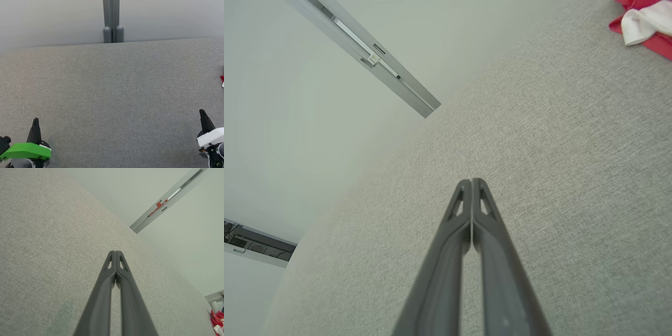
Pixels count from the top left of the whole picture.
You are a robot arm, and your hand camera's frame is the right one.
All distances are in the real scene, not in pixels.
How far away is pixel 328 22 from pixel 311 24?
0.141 ft

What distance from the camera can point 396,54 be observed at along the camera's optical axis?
657mm

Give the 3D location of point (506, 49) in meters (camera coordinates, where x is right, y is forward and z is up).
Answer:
(0.096, 0.371, 0.195)

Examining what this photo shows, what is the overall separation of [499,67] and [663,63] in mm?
219

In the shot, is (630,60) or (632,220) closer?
(632,220)

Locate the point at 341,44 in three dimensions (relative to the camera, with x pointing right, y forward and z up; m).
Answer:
(-0.290, 0.634, 0.334)

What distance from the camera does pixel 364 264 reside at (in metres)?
0.303

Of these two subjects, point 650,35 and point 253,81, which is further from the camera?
point 253,81

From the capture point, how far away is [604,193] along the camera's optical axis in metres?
0.146

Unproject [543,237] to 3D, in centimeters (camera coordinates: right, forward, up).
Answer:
(6.8, 16.0, -5.0)

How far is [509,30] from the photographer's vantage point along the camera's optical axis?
0.630 m

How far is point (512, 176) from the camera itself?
0.672 feet

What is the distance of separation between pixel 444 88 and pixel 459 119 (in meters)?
0.439

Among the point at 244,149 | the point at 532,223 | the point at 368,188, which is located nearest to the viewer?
the point at 532,223

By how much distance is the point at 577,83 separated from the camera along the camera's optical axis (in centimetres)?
21.0

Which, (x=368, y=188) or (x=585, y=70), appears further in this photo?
(x=368, y=188)

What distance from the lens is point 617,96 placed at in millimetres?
174

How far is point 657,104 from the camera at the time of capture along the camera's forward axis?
5.85 inches

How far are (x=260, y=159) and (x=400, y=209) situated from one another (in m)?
0.839

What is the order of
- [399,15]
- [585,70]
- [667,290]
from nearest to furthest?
1. [667,290]
2. [585,70]
3. [399,15]

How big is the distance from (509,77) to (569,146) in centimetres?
16.1

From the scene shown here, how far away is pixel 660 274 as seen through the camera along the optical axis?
110 mm

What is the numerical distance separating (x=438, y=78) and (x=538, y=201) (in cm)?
62.2
